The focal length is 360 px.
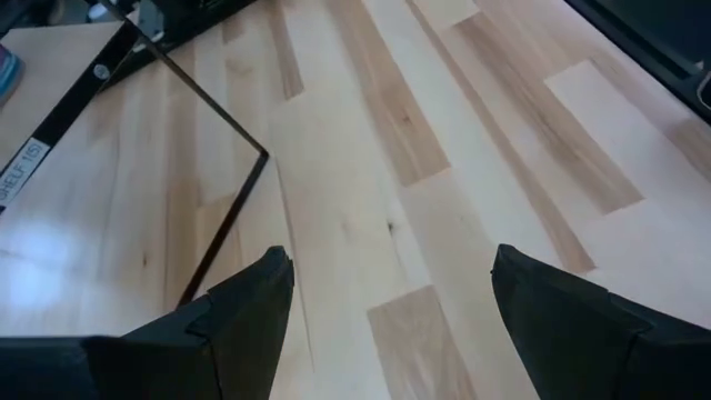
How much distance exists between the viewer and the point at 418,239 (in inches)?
9.43

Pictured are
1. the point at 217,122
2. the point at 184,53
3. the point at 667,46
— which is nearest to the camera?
the point at 667,46

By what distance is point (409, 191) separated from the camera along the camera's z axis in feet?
0.848

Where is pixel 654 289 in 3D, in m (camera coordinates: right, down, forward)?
(0.150, 0.043, 0.180)

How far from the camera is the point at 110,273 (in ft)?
1.093

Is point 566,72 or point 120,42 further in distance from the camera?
point 566,72

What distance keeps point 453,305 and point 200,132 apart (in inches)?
12.43

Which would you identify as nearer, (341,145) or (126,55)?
(126,55)

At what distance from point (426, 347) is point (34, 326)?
0.372 m

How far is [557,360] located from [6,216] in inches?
24.59

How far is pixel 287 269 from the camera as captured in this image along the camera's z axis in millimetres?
96

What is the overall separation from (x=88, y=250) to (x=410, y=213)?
33.3cm

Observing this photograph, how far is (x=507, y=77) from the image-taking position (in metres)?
0.274

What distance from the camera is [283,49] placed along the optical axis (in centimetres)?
39.9

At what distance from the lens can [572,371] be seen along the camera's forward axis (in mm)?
72

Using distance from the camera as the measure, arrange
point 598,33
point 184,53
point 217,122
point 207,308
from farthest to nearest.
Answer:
1. point 184,53
2. point 217,122
3. point 598,33
4. point 207,308

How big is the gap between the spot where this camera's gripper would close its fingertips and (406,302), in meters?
0.122

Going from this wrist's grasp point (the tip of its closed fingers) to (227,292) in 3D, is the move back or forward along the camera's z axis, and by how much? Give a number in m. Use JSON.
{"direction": "back", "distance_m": 0.035}

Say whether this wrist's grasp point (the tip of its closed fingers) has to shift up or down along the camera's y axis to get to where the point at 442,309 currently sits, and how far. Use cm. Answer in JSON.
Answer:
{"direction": "down", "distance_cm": 4.4}

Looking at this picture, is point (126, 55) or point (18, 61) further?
point (18, 61)

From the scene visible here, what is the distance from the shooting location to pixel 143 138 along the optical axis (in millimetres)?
420

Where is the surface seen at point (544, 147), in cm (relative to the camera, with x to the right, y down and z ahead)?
(12.3, -3.7, 23.7)

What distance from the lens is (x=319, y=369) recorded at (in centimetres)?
22.2

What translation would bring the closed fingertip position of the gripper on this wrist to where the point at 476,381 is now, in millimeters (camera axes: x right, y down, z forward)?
(52, 76, 80)

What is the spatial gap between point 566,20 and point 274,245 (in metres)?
0.287

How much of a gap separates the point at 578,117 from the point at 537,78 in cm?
4.6

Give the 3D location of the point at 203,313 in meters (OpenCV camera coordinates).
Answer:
(-0.029, 0.020, 0.066)
